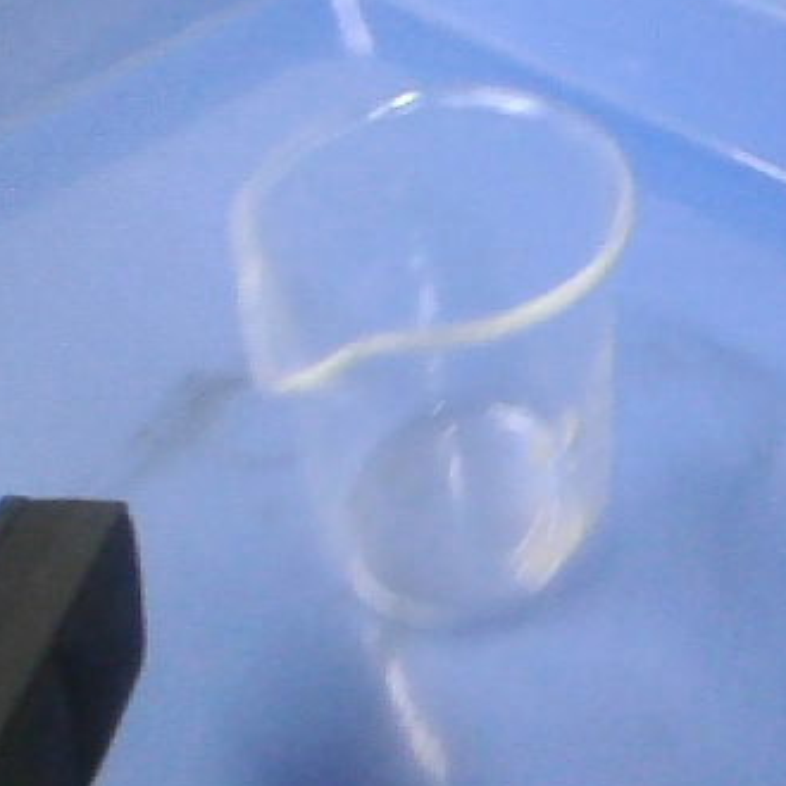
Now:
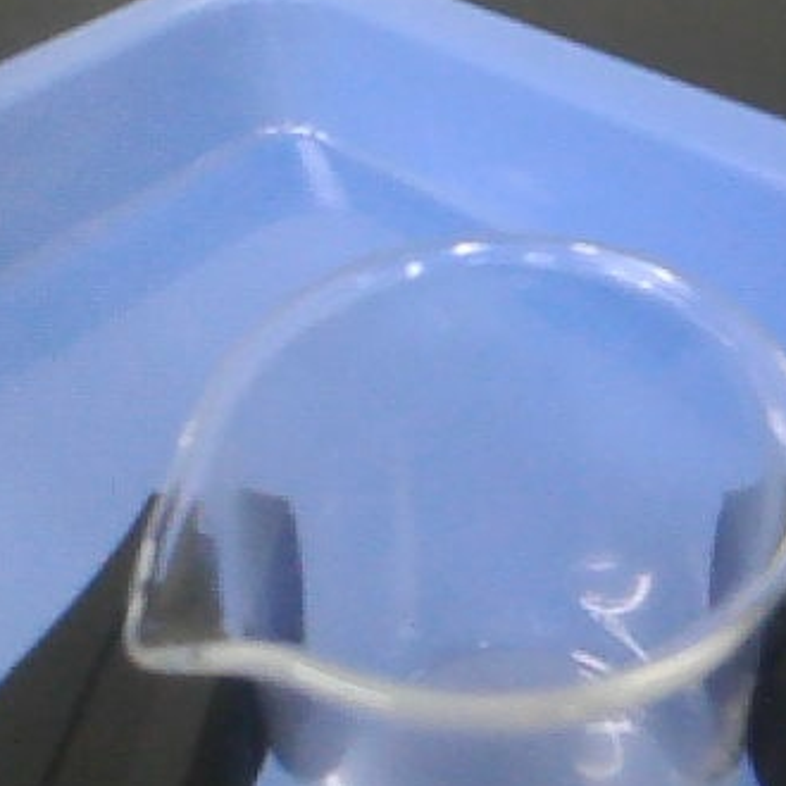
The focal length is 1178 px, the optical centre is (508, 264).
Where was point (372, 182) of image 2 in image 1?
[398, 23]
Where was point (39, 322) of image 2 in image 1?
[117, 126]
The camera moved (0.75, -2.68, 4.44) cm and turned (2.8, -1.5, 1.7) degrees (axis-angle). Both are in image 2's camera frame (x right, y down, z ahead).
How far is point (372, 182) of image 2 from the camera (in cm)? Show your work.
Same point in image 1: (398, 23)
Lens distortion: small
With the camera's turn undone = (398, 23) rotated by (-2.8, 1.5, -1.7) degrees = (424, 86)
Shift in y = 86 - 182 = -96 px
Pixels from centre = 86 - 264 = -178 px
Depth = (focal length * move down - pixels from centre * move ahead) / shift = (1178 * (-2.68) - (-178) * 4.44) / (-96) = (-3157.04 - (-790.32)) / (-96) = -2366.72 / (-96) = 24.7 cm
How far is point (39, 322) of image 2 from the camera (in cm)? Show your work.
Same point in image 1: (117, 126)
Lens distortion: small
With the camera's turn undone = (117, 126) rotated by (-2.8, 1.5, -1.7) degrees = (150, 196)
Shift in y = 196 - 322 = -126 px
Pixels from centre = 196 - 264 = -68 px
Depth = (focal length * move down - pixels from centre * move ahead) / shift = (1178 * (-2.68) - (-68) * 4.44) / (-126) = (-3157.04 - (-301.92)) / (-126) = -2855.12 / (-126) = 22.7 cm
